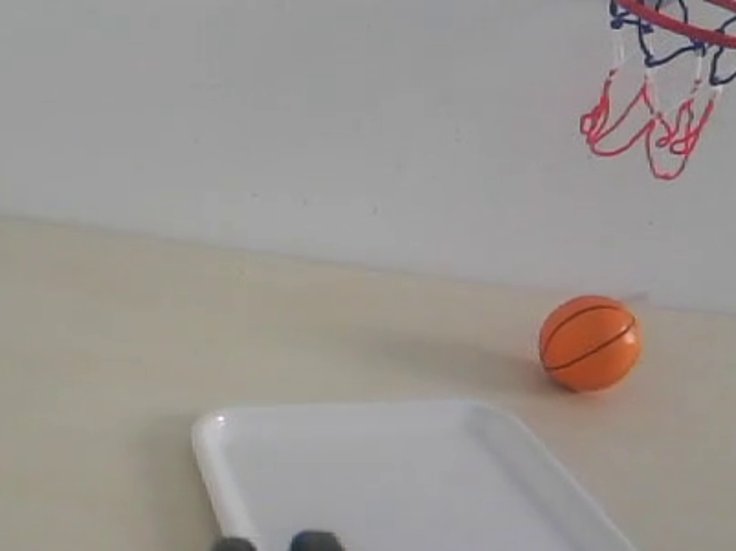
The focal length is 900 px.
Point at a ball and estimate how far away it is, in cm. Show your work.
Location: (590, 340)
Opposite edges: (591, 296), (591, 390)
Apparent span = 390 − 296 = 94 px
Real span ≈ 5.7 cm
Distance = focal length × real span / apparent span = 900 × 5.7 / 94 = 54.6 cm
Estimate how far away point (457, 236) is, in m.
0.668
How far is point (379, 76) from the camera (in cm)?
60.1
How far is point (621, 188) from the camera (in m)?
0.647
